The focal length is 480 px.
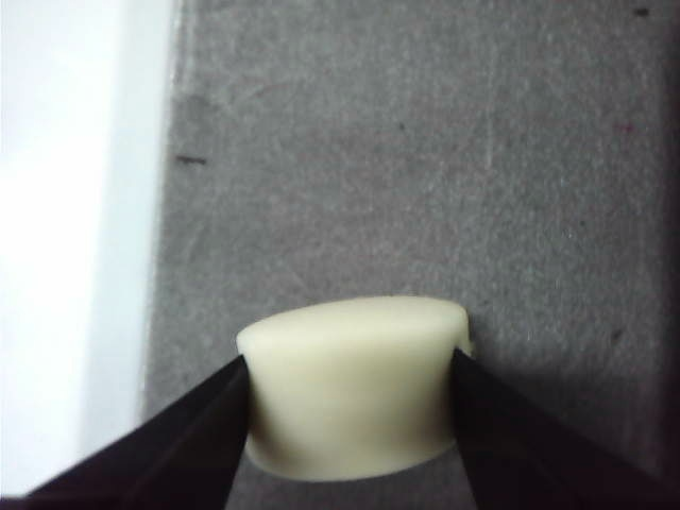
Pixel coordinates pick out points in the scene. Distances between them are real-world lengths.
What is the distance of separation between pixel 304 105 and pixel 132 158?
2.16 inches

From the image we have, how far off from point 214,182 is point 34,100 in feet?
0.20

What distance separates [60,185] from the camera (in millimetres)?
144

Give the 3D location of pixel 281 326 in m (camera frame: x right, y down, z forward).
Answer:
(-0.015, 0.017, 0.110)

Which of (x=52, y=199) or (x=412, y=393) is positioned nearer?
(x=412, y=393)

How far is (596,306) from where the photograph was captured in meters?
0.15

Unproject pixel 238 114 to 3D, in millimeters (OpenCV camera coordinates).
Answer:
(-34, -43, 150)

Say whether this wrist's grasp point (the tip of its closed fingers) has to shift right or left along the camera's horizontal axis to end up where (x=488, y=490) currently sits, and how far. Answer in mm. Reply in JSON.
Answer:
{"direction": "right", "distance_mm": 27}

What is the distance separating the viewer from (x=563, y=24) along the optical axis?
0.525 feet

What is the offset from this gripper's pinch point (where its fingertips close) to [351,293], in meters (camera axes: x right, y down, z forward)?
(0.000, -0.017, 0.023)

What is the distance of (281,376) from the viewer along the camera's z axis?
4.13 inches

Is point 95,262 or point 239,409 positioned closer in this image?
point 239,409

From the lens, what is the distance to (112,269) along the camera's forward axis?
0.14 m

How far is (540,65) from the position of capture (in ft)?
0.52

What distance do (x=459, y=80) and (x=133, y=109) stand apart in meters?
0.10

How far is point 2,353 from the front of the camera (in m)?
0.14

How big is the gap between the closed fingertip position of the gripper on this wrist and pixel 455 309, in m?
0.03

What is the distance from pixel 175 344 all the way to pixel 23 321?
4.4 centimetres

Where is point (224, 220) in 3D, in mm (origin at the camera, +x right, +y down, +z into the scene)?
(-38, -10, 146)

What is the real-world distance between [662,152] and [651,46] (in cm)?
3.7

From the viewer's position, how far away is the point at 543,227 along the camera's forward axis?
15.2cm

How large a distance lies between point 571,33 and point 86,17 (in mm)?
156

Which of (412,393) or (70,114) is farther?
(70,114)

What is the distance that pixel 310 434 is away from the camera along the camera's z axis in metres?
0.10

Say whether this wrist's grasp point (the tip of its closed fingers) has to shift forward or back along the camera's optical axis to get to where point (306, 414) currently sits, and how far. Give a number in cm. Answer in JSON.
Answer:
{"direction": "back", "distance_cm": 2.1}
